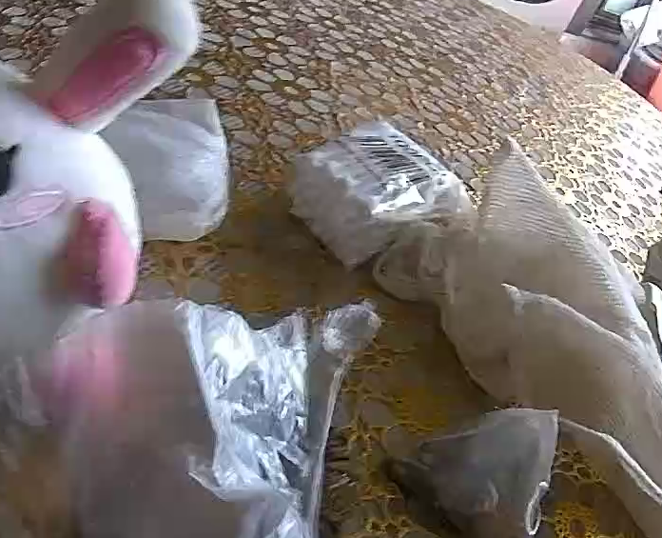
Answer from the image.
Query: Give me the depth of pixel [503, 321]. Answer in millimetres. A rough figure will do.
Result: Approximately 235 mm
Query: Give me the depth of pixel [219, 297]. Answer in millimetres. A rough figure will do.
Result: Approximately 234 mm
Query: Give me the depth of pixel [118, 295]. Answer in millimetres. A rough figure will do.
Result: Approximately 150 mm
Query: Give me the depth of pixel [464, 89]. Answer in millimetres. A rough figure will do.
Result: Approximately 436 mm
